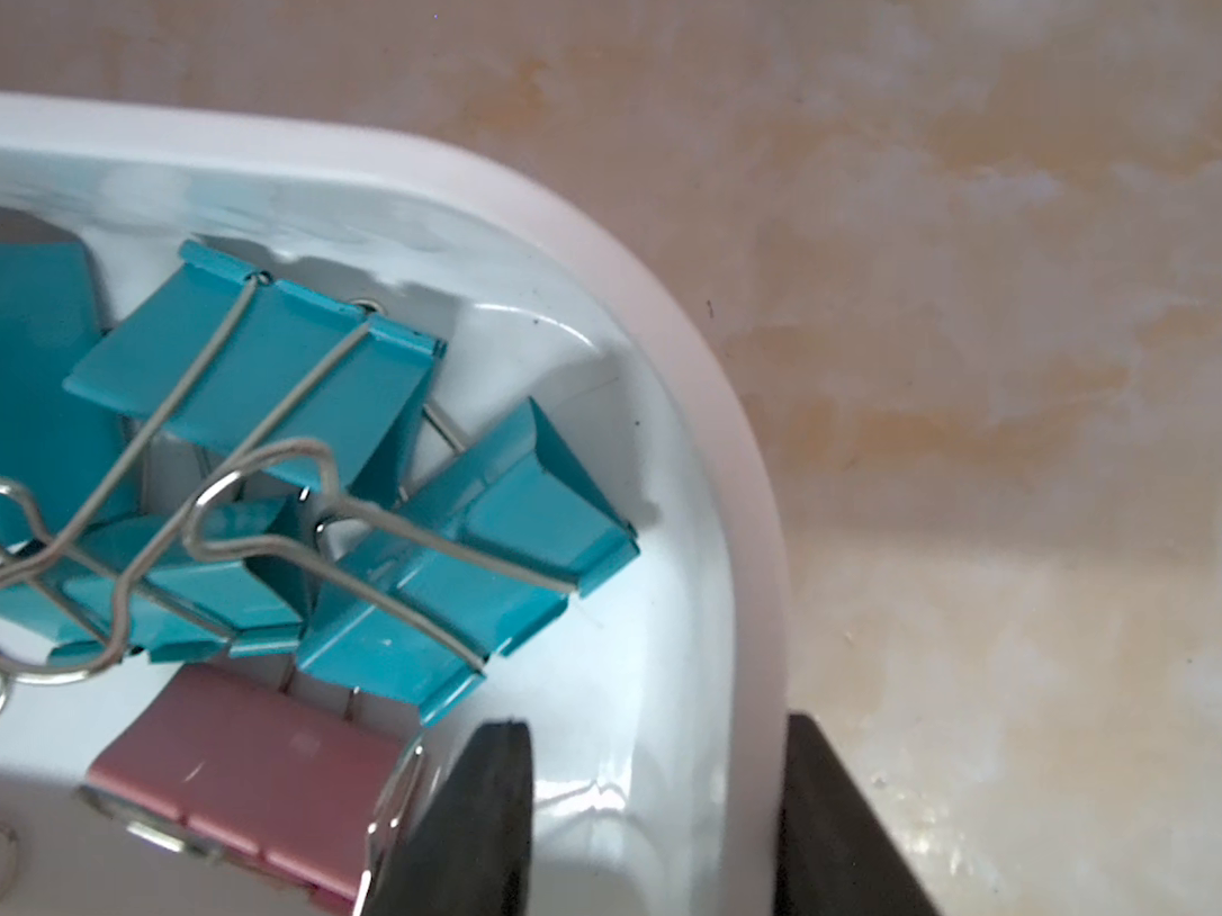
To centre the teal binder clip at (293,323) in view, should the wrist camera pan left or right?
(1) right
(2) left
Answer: 2
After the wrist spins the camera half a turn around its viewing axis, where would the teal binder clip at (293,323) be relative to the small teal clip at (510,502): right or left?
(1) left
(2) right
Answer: 2
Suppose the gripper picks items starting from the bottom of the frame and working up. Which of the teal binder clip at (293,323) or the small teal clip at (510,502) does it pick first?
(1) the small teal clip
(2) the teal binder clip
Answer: 1
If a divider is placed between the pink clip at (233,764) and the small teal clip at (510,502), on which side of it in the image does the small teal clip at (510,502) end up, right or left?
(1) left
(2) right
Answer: 2
